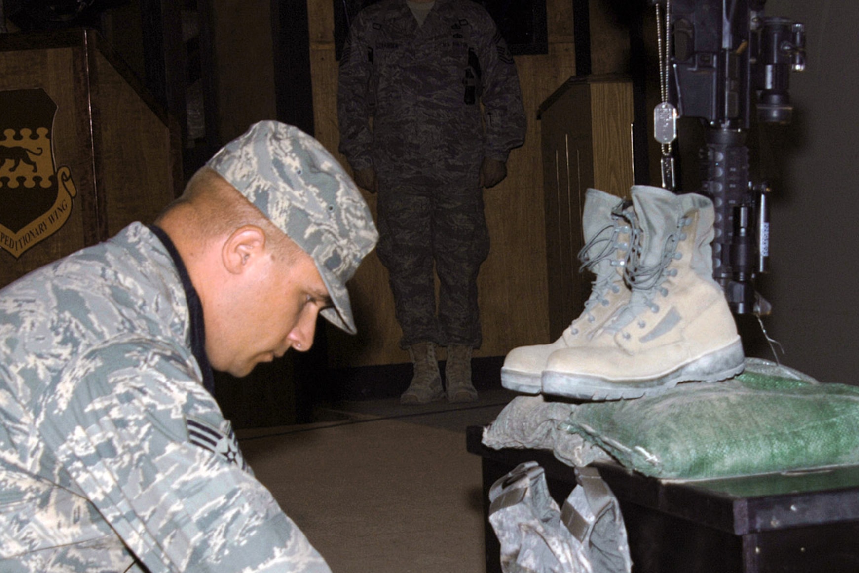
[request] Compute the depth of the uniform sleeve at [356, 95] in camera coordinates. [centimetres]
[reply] 498.2 cm.
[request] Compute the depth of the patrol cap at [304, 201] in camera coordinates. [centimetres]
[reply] 187.5 cm.
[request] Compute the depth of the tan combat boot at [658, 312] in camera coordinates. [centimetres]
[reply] 214.7 cm.
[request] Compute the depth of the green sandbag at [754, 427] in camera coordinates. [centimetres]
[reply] 196.6 cm.
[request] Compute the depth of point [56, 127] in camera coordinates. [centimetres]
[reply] 391.6 cm.
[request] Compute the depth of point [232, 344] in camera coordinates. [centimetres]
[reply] 191.1 cm.
